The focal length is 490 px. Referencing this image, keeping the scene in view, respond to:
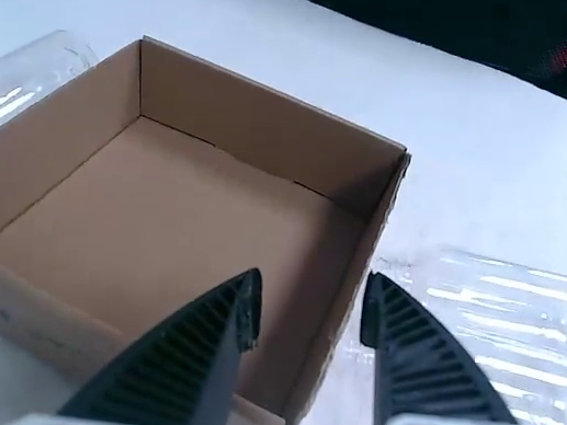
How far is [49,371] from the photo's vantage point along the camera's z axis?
0.199 m

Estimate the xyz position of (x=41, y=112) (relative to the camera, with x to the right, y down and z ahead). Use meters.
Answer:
(-0.110, -0.046, 0.229)

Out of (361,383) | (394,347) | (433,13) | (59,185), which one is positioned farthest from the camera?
(433,13)

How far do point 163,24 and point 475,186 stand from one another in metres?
0.271

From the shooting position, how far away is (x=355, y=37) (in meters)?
0.443

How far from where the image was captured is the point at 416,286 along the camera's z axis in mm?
262

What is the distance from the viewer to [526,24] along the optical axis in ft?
1.632

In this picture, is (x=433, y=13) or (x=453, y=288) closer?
(x=453, y=288)

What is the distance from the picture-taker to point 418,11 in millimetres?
533

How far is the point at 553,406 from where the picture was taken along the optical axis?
0.742ft

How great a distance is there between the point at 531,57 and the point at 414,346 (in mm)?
523

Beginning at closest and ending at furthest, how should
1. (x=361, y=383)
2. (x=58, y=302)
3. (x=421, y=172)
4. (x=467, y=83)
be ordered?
1. (x=58, y=302)
2. (x=361, y=383)
3. (x=421, y=172)
4. (x=467, y=83)

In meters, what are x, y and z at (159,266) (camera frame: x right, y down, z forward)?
(-0.060, 0.026, 0.240)

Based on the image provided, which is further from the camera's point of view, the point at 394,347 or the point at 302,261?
the point at 302,261

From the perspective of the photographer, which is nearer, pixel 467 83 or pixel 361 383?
pixel 361 383

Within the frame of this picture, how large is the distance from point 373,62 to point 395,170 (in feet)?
0.630

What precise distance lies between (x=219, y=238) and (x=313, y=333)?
0.070 meters

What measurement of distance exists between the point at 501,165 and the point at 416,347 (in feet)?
0.941

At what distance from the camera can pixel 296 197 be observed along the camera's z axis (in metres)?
0.287

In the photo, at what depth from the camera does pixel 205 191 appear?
0.278 metres

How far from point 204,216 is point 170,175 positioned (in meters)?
0.035

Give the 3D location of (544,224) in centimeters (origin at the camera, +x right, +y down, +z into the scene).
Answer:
(16.6, 0.7, 31.3)

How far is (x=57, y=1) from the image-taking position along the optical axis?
1.300 ft
